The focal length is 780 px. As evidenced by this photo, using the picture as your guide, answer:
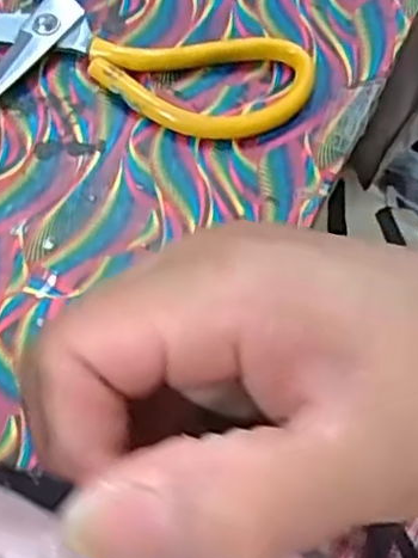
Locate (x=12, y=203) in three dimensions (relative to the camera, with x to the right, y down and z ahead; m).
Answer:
(-0.082, -0.031, 0.318)

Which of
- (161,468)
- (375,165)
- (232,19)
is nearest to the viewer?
(161,468)

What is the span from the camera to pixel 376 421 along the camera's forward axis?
15.1 cm

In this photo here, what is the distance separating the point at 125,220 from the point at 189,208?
0.088ft

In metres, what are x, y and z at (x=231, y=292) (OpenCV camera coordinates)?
(0.004, 0.002, 0.153)

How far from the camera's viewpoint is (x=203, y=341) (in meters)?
0.15

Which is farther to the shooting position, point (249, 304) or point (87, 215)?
point (87, 215)

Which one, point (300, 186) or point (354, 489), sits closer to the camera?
point (354, 489)

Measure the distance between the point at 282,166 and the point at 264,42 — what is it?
2.42 inches

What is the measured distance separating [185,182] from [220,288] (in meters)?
0.18

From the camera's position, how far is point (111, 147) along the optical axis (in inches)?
13.08

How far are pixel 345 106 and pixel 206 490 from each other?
25.0 cm

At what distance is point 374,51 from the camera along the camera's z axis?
36.5cm

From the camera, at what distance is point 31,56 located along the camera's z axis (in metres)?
0.34

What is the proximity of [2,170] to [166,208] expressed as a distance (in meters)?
0.07

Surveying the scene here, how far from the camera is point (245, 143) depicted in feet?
1.11

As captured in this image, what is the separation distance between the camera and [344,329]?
0.502 feet

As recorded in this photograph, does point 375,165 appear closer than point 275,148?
No

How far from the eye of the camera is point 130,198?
324 mm

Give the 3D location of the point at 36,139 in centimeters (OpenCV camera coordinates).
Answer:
(-7.5, -6.1, 33.0)

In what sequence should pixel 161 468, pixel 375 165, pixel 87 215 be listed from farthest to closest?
pixel 375 165
pixel 87 215
pixel 161 468

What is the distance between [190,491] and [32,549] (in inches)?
1.22

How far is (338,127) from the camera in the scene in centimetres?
34.6
